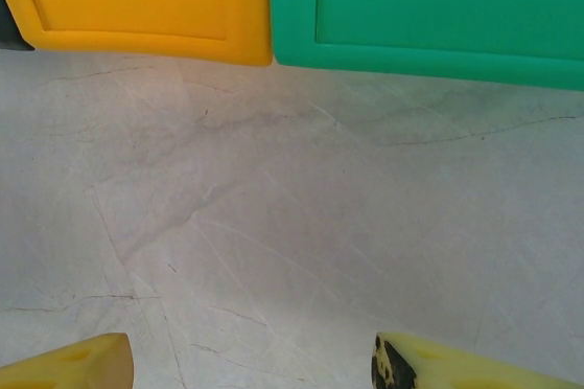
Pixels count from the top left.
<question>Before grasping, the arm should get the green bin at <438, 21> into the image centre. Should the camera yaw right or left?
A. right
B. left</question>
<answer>A</answer>
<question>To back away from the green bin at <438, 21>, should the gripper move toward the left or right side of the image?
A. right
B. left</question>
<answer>B</answer>
